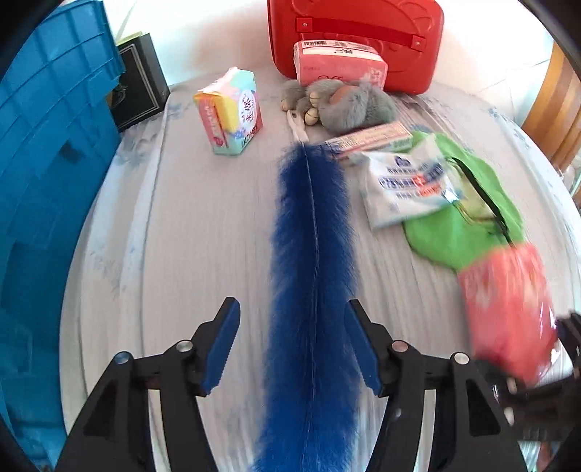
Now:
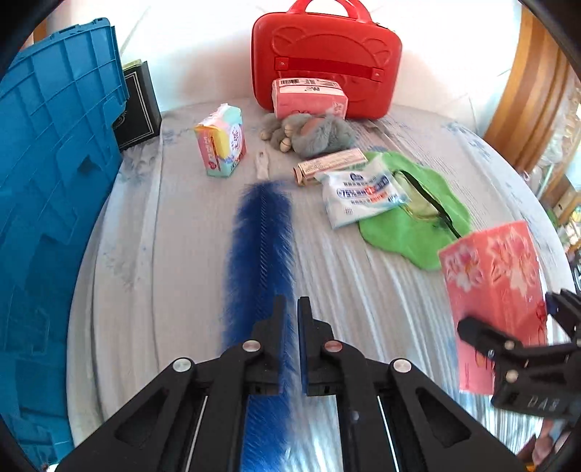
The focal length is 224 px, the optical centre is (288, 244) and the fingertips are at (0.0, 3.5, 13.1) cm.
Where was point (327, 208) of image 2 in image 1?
[365, 201]
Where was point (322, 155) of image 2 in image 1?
[357, 130]
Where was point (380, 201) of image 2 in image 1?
[432, 196]
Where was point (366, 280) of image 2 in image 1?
[409, 301]
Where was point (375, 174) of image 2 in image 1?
[425, 159]
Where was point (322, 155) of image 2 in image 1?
[356, 131]
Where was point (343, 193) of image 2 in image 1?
[387, 182]
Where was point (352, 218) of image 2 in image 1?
[397, 216]
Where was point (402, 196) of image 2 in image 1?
[457, 192]
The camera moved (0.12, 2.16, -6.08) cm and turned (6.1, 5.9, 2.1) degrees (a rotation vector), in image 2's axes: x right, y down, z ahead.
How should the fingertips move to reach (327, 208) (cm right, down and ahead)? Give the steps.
In image 1: (365, 201)
Lens distortion: too large to triangulate
Depth by eye ≈ 24.9 cm
Right of the camera = (x − centre x) × depth ÷ focal length = (327 − 288) × 24.9 ÷ 224 = 4.3 cm
Down from the camera = (y − centre y) × depth ÷ focal length = (208 − 244) × 24.9 ÷ 224 = -4.0 cm
From the fingertips = (right, down, depth) − fingertips = (4.3, -4.0, 24.9) − (0.0, 3.5, 13.1) = (4.3, -7.5, 11.8) cm
Between the fingers? no
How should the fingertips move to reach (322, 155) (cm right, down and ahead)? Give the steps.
In image 1: (357, 130)
Lens distortion: too large to triangulate
Depth by eye ≈ 30.1 cm
Right of the camera ≈ 4.9 cm
Down from the camera ≈ -12.8 cm
From the fingertips = (right, down, depth) − fingertips = (4.9, -12.8, 30.1) − (0.0, 3.5, 13.1) = (4.9, -16.3, 17.0) cm
Between the fingers? no
